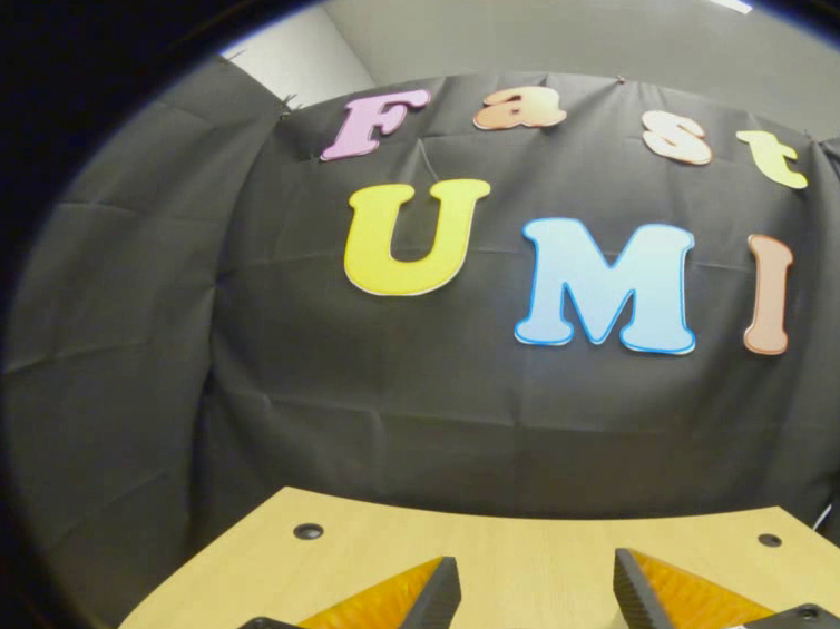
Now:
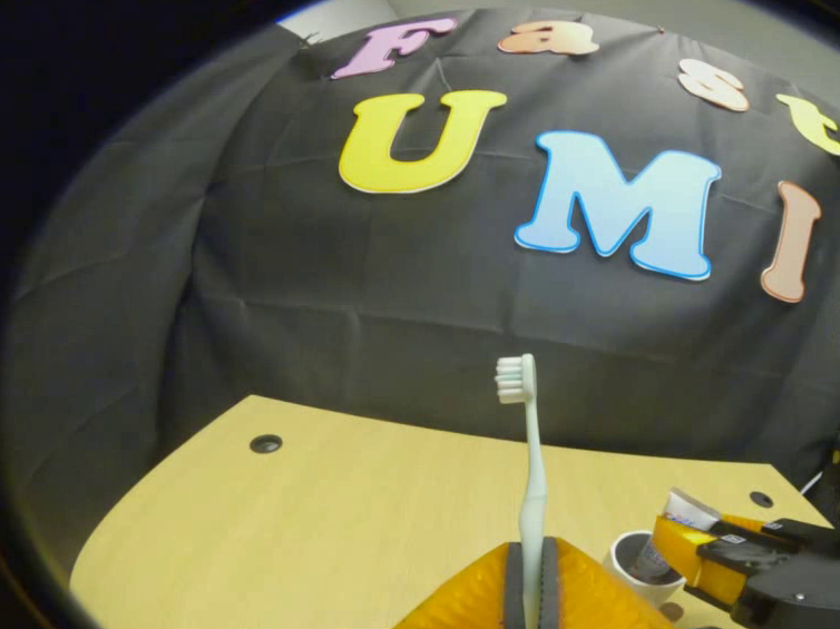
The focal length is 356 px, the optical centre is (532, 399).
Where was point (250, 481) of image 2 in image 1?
[297, 565]
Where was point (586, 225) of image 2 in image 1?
[578, 315]
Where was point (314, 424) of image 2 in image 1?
[351, 513]
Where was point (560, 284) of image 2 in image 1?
[560, 375]
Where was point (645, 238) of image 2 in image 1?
[632, 321]
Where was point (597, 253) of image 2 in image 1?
[590, 341]
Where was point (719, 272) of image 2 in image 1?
[703, 341]
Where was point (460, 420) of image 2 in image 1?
[481, 504]
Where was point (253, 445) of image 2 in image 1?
[296, 533]
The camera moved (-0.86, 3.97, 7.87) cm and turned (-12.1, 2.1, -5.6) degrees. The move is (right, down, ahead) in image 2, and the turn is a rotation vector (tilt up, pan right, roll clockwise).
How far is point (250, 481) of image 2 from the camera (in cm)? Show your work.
Same point in image 1: (297, 565)
Lens distortion: too large to triangulate
Depth by eye ≈ 40.5 cm
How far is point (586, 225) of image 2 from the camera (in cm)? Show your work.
Same point in image 1: (578, 315)
Lens distortion: too large to triangulate
Depth by eye ≈ 64.4 cm
